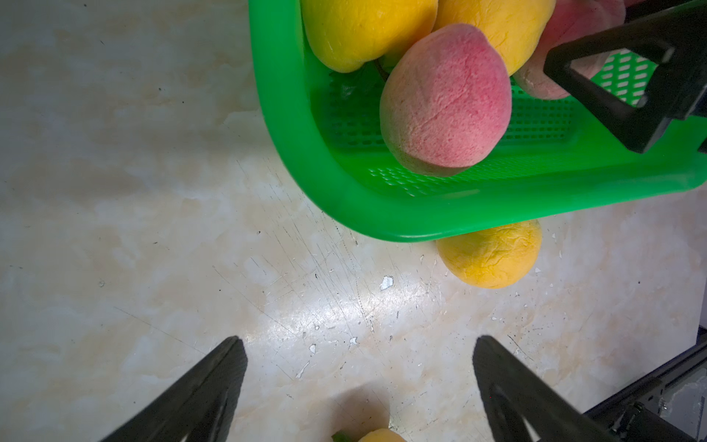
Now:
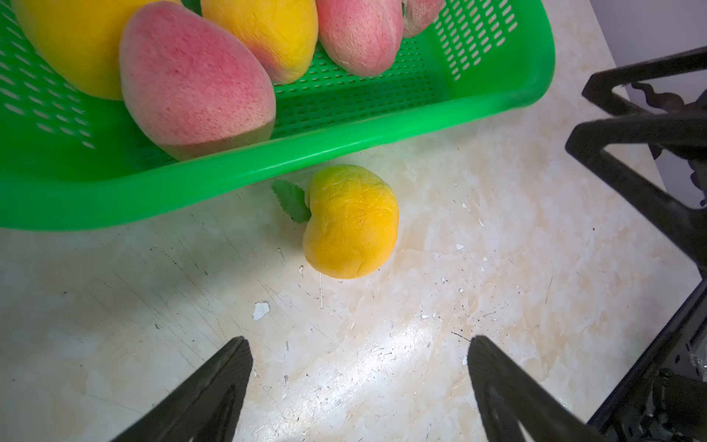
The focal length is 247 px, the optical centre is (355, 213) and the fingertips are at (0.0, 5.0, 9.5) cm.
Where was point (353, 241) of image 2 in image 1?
[509, 269]
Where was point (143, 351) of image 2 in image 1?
[303, 291]
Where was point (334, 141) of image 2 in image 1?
[544, 205]
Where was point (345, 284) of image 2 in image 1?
[448, 278]
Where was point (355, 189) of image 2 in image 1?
[525, 226]
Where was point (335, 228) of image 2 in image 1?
[501, 255]
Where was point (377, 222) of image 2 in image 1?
[530, 258]
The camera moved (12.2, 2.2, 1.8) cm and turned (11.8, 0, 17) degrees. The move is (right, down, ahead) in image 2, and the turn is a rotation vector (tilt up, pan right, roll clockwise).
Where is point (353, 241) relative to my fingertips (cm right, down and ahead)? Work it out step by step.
Match in image 1: (509, 269)
Lens distortion: small
Without the rotation = (509, 269) rotated by (-11.8, 0, -17) degrees = (535, 273)
Shift in x = 535 − 353 = 182 px
Pixels from centre = 535 − 355 = 180 px
Depth = (focal length × move right − pixels from centre × move ahead) / shift = (247 × 12.2 − 180 × 1.8) / 182 = (3013.4 − 324) / 182 = 2689.4 / 182 = 14.8 cm
Right of the camera = (x − centre x) × depth / focal length = (353 − 355) × 14.8 / 247 = -0.1 cm
Down from the camera = (y − centre y) × depth / focal length = (241 − 213) × 14.8 / 247 = 1.7 cm
From the fingertips = (right, down, depth) − fingertips = (-0.1, 1.7, 14.8) − (0.0, 5.0, 9.5) = (-0.1, -3.3, 5.3) cm
Would closing now pinch that exact spot? no
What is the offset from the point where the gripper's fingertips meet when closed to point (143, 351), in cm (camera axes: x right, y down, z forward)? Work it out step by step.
Match in image 1: (303, 291)
Lens distortion: small
Without the rotation = (303, 291) rotated by (-11.8, 0, -17) degrees = (333, 365)
Shift in x = 333 − 143 = 190 px
Pixels from centre = 333 − 355 = -22 px
Depth = (focal length × move right − pixels from centre × move ahead) / shift = (247 × 12.2 − (-22) × 1.8) / 190 = (3013.4 − (-39.6)) / 190 = 3053 / 190 = 16.1 cm
Right of the camera ≈ -13.9 cm
Down from the camera ≈ 8.4 cm
From the fingertips = (right, down, depth) − fingertips = (-13.9, 8.4, 16.1) − (0.0, 5.0, 9.5) = (-13.9, 3.4, 6.6) cm
Would closing now pinch that exact spot? no
